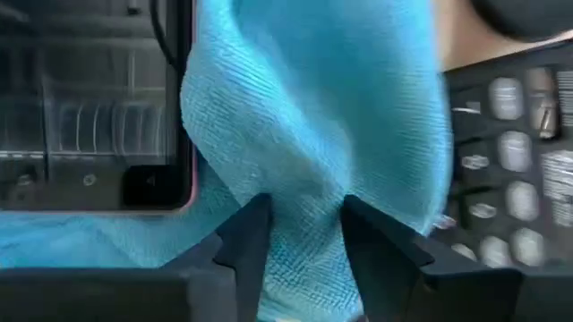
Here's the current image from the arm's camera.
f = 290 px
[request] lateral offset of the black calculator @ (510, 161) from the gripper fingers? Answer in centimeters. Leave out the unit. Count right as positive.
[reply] +8.2
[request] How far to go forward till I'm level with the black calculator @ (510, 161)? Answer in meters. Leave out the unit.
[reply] 0.016
